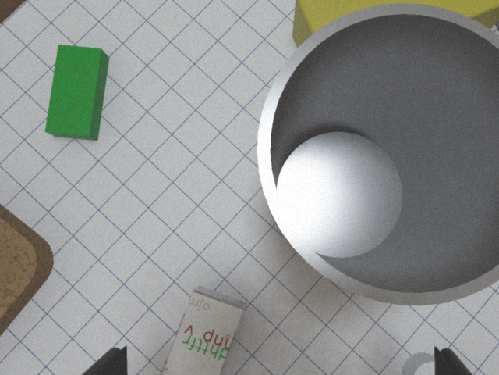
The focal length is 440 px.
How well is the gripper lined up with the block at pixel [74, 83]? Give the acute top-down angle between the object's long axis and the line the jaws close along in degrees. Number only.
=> 84
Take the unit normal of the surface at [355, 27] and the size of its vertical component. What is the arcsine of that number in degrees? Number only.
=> 1
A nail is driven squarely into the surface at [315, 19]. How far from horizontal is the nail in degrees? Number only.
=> 90
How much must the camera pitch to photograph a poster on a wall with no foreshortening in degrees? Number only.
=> 83
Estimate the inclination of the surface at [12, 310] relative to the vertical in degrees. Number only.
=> 1
